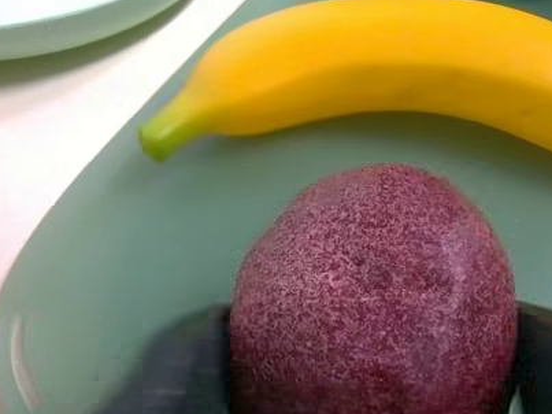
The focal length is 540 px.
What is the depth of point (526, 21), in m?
0.157
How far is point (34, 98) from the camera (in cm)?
19.2
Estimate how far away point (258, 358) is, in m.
0.089
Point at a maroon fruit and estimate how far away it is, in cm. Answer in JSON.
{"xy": [373, 333], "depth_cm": 8.2}
